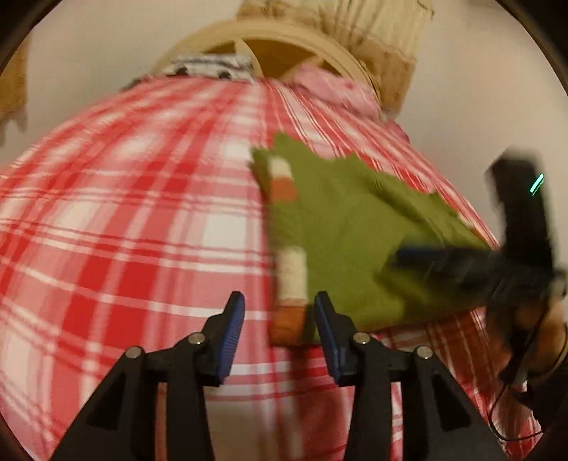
small olive-green knitted sweater position in the image: <341, 241>
the spot at pixel <315, 213> depth estimate: 20.1 cm.
red-and-white plaid bedspread position in the image: <142, 231>
